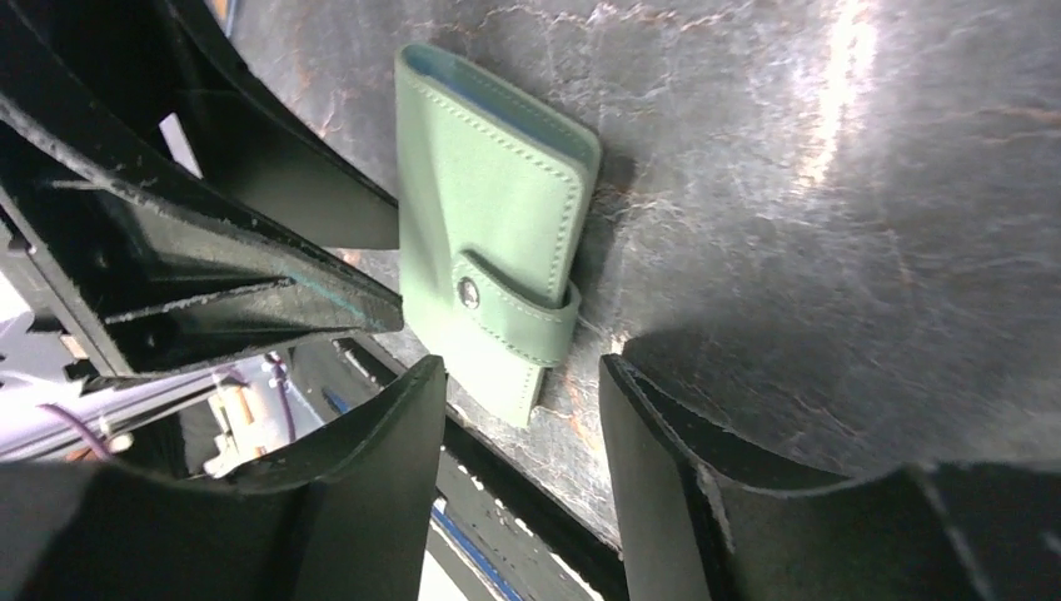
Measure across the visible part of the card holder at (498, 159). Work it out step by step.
True span ≈ 11.1 cm
Edges: (497, 77), (504, 420)
Span in pixels = √((504 − 497)² + (420 − 77)²) = 343 px
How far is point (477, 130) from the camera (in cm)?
13.5
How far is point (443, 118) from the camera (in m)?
0.143
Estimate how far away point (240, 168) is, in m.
0.187
